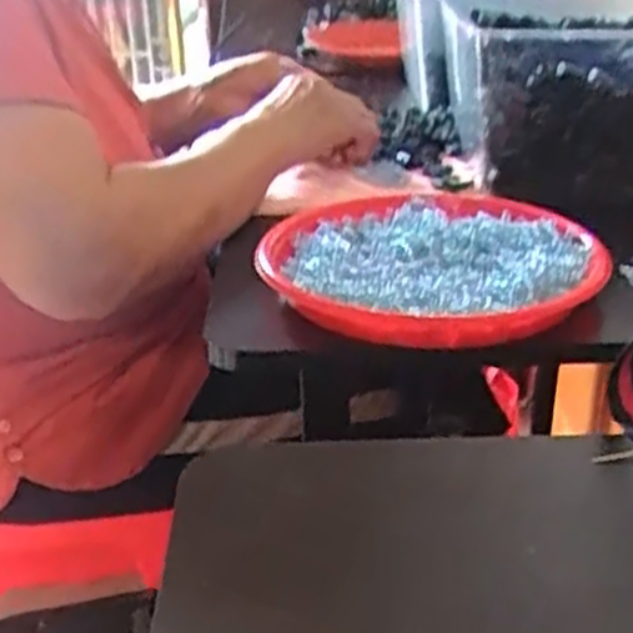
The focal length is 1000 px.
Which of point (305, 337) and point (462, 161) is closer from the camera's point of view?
point (305, 337)

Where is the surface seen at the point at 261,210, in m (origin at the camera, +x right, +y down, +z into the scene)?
(-0.048, -0.092, 0.892)

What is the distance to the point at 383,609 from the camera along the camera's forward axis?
48.3 centimetres

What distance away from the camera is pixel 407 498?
50.5 centimetres

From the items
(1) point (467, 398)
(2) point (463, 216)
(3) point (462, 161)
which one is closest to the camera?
(1) point (467, 398)

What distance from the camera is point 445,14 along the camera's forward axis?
1024 mm

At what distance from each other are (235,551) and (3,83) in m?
0.400

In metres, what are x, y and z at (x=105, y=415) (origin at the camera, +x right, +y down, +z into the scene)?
(-0.179, 0.084, 0.859)

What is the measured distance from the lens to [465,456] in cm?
51.9

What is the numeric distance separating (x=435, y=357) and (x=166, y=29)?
202.1 centimetres

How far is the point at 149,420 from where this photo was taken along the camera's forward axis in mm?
858

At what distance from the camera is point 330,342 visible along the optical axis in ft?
2.154

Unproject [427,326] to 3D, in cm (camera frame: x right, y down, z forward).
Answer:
(6.9, 0.6, 61.6)

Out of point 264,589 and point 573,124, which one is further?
point 573,124

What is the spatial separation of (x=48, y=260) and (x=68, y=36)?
0.205m

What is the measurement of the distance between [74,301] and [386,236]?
237mm

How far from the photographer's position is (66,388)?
2.815 feet

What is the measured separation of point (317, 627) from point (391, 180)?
55.6 cm

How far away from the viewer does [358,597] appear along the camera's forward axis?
1.594 ft

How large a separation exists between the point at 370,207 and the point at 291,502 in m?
0.375

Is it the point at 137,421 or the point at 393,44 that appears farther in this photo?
the point at 393,44

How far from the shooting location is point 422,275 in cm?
70.8

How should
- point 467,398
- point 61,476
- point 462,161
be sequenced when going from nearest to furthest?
point 467,398, point 61,476, point 462,161
